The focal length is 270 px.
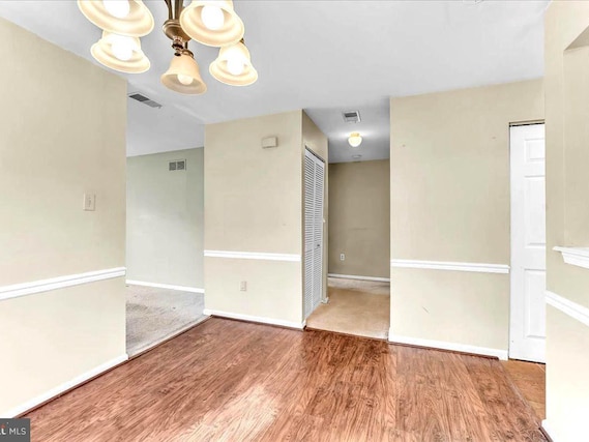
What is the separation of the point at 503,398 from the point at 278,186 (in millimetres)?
2584

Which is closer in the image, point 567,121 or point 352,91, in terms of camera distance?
point 567,121

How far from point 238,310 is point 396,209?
2.16 m

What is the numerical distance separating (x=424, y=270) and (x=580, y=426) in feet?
4.65

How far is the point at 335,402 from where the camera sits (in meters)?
1.81

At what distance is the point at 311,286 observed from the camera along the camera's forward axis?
137 inches

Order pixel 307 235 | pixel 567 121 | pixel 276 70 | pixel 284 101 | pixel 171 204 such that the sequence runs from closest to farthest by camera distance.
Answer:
pixel 567 121, pixel 276 70, pixel 284 101, pixel 307 235, pixel 171 204

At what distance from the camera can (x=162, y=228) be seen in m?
4.79

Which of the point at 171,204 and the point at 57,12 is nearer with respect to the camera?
the point at 57,12

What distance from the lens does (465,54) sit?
2014mm

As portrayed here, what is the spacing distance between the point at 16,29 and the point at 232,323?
3005 millimetres

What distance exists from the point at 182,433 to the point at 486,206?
2866 mm

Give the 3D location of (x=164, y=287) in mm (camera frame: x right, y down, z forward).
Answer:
(-2327, 1178, 4733)

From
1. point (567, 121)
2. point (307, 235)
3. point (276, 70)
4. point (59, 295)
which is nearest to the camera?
point (567, 121)

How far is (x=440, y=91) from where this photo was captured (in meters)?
2.57

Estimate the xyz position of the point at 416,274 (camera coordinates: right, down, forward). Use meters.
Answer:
(1.19, 0.53, 2.65)

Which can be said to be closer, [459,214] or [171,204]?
[459,214]

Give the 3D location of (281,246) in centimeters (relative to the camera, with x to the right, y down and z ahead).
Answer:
(-16, 30, 309)

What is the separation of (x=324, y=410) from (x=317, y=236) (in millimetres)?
2221

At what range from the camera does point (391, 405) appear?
5.88 ft

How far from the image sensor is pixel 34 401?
1683 mm

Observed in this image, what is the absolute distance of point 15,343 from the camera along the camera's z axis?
1.61 metres

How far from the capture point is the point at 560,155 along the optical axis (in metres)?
1.48
